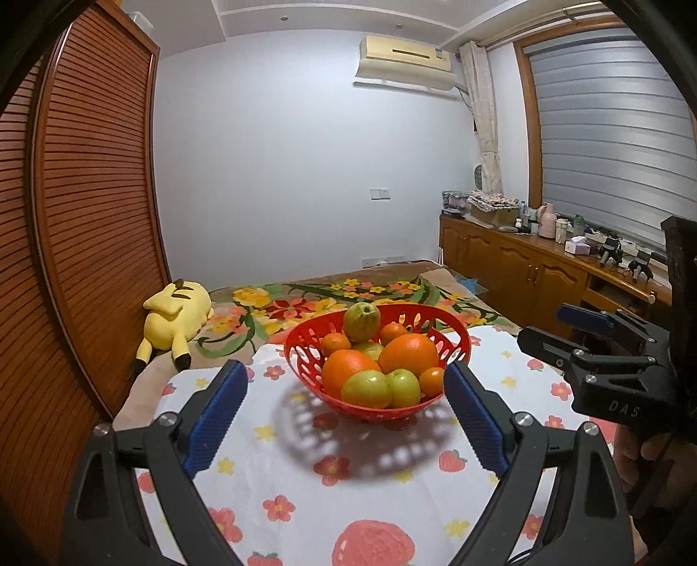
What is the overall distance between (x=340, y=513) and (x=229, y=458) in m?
0.150

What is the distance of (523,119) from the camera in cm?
140.8

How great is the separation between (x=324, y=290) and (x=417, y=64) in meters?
1.962

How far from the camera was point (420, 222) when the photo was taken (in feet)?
7.527

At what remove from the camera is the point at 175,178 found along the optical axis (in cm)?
166.5

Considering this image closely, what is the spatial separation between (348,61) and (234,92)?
0.950 metres

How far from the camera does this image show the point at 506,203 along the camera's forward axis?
1590mm

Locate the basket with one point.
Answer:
(455, 348)

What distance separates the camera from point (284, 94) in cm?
162.5

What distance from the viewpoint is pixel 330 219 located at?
6.933 ft

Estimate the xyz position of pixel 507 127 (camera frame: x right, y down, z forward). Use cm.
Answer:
(132.3, -133.1, 160.7)

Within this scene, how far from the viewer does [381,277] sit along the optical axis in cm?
151.4

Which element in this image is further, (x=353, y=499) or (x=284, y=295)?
(x=284, y=295)

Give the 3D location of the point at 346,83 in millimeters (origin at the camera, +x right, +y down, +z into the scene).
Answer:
(5, -1646, 1685)

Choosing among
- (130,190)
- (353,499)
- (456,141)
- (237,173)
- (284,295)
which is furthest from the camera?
(456,141)

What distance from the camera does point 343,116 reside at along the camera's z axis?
179.9cm

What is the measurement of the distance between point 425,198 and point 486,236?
2.357 feet

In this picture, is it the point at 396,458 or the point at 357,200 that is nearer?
the point at 396,458
